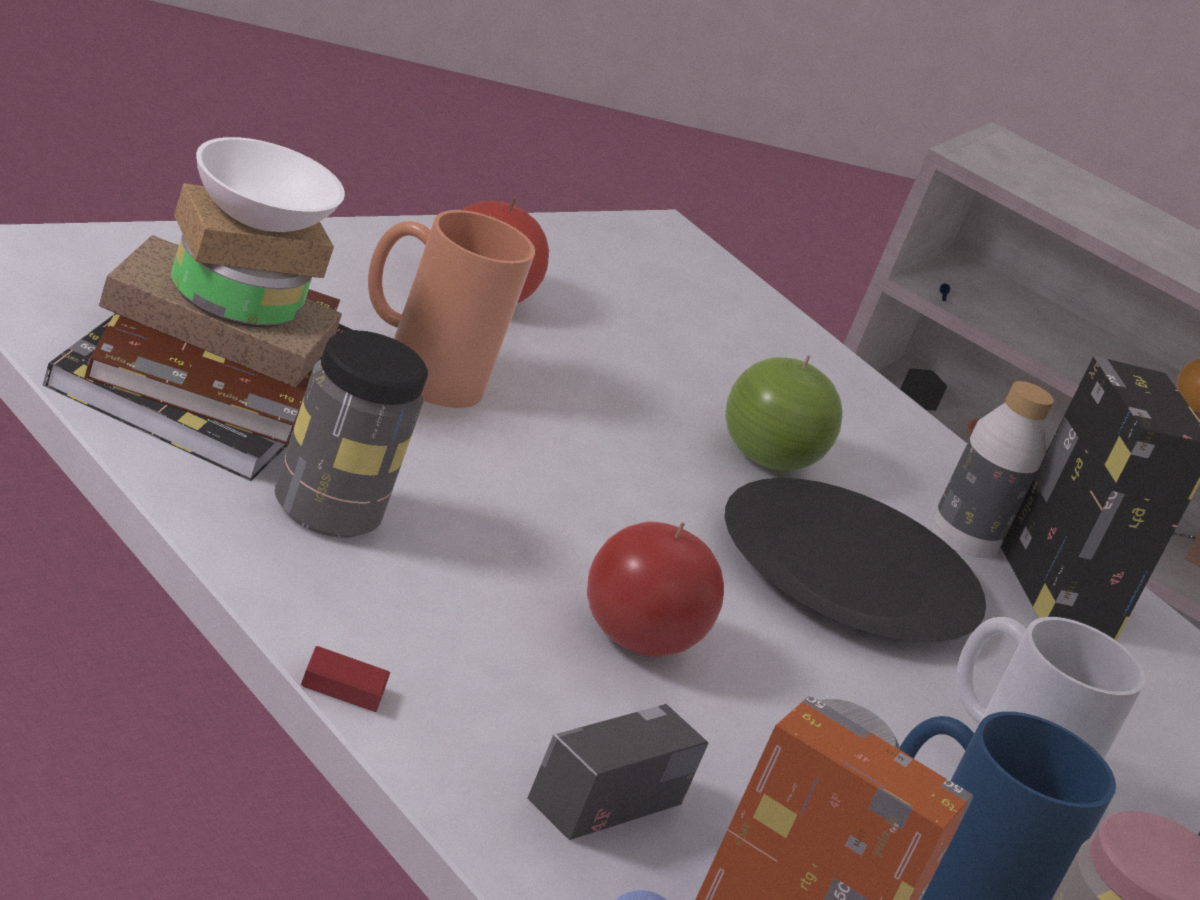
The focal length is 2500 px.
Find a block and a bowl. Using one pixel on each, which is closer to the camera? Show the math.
Block: pixel (345, 678), depth ≈ 133.6 cm
Bowl: pixel (267, 184), depth ≈ 157.4 cm
Depths: 133.6 < 157.4
Closer: block
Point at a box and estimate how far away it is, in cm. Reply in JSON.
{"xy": [1106, 496], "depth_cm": 164.0}
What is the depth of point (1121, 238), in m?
2.61
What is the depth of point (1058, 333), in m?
2.74
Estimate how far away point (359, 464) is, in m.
1.45
